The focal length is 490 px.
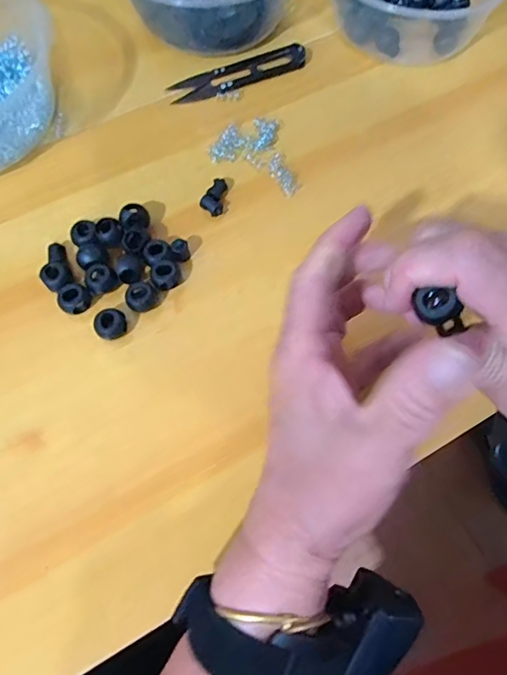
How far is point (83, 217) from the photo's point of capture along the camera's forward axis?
0.998 feet

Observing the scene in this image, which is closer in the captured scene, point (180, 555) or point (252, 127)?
point (180, 555)

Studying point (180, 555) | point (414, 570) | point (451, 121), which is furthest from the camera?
point (414, 570)

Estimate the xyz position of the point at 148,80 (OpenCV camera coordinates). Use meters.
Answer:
(-0.073, -0.183, 0.348)

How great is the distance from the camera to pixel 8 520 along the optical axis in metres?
0.249

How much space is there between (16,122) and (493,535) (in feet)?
2.310

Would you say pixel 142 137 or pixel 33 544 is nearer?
pixel 33 544

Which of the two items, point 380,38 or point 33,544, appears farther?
point 380,38

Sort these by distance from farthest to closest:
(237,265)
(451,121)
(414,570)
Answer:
(414,570) → (451,121) → (237,265)

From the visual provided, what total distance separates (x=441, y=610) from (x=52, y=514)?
59.8cm

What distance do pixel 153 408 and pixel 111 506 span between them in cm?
5.1

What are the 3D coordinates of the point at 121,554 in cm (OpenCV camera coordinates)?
(-6.3, 10.5, 24.3)

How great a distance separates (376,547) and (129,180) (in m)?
0.578

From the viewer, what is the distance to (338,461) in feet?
0.522

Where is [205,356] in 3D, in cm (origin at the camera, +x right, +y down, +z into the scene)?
(-2.6, 1.0, 27.4)

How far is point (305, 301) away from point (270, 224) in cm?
12.6

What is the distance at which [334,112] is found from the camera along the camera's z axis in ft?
1.083

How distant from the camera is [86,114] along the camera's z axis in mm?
338

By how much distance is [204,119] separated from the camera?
13.03 inches

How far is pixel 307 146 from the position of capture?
32.1cm

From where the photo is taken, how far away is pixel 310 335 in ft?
0.604

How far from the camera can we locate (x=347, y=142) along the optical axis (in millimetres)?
322

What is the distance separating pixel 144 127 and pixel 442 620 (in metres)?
0.688
